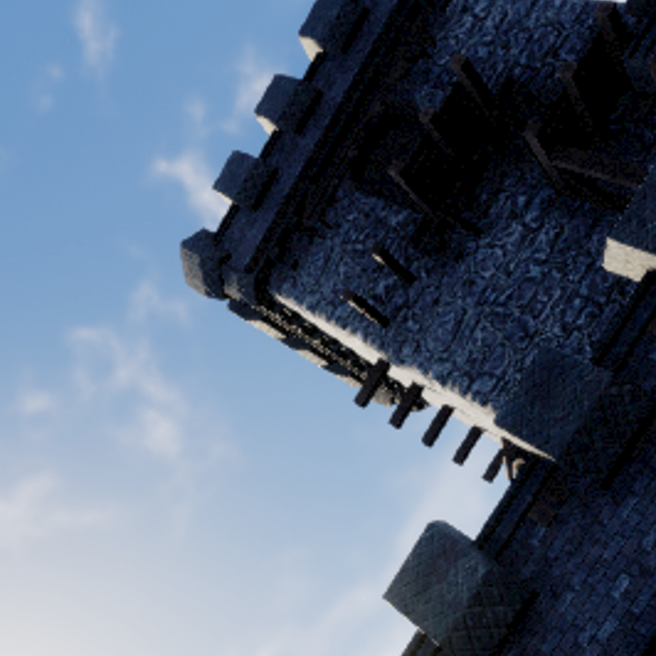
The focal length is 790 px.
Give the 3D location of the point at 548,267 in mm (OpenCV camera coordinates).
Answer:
(5031, -1222, 18313)

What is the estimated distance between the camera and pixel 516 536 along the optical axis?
35.4 ft

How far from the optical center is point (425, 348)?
19.4 m

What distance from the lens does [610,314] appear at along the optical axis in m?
16.9

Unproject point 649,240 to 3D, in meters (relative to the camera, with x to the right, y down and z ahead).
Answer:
(4.36, -1.09, 10.96)

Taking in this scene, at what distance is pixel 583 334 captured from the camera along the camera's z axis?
56.2 ft

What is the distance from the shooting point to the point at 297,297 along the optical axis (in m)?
22.8

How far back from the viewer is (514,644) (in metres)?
10.1

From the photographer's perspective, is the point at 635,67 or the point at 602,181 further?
the point at 602,181

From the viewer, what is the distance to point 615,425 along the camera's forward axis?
10277 mm

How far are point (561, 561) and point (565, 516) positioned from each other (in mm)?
622

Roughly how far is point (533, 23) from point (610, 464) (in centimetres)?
1466

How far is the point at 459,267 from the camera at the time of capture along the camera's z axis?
65.0ft

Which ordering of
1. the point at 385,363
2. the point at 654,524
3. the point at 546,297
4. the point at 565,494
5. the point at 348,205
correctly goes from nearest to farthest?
the point at 654,524
the point at 565,494
the point at 546,297
the point at 385,363
the point at 348,205

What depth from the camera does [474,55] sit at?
73.2 feet

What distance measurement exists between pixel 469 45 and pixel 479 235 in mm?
5749

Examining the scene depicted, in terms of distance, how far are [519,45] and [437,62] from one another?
2.38 metres

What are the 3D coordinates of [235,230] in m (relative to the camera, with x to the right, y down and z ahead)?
(-2.67, -2.65, 24.69)

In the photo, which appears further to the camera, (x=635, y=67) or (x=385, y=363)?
(x=385, y=363)

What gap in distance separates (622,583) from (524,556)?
1.42 m

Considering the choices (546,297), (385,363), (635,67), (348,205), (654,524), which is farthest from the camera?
(348,205)

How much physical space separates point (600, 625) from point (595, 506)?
159cm

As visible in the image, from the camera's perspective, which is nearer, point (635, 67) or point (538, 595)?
point (538, 595)
